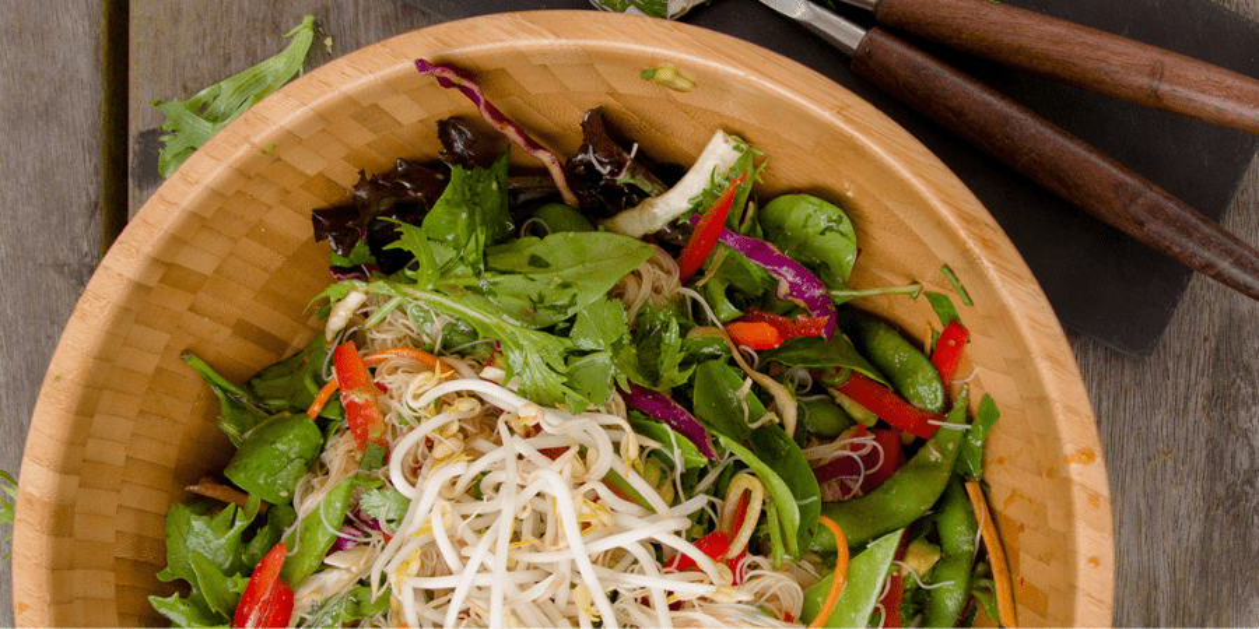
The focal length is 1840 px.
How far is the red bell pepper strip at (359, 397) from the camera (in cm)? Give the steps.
Endpoints: (348, 341), (376, 443)
Actual size ≈ 3.3 cm
Size in the image = sqrt((376 - 348)^2 + (443 - 341)^2) = 106 px
Distance = focal length * actual size / size in the image = 1840 * 3.3 / 106 = 57.3 cm
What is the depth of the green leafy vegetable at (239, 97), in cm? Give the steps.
Endpoints: (160, 139), (314, 18)
Actual size ≈ 6.6 cm
Size in the image = sqrt((314 - 160)^2 + (139 - 18)^2) = 196 px
Distance = focal length * actual size / size in the image = 1840 * 6.6 / 196 = 62.0 cm
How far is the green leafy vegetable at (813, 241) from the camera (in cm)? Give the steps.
Endpoints: (761, 207), (850, 275)
Actual size ≈ 3.5 cm
Size in the image = sqrt((850 - 761)^2 + (275 - 207)^2) = 112 px
Distance = focal length * actual size / size in the image = 1840 * 3.5 / 112 = 57.5 cm
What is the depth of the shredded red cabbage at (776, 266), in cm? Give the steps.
Endpoints: (693, 215), (833, 334)
Actual size ≈ 5.7 cm
Size in the image = sqrt((833 - 693)^2 + (334 - 215)^2) = 184 px
Distance = focal length * actual size / size in the image = 1840 * 5.7 / 184 = 57.0 cm
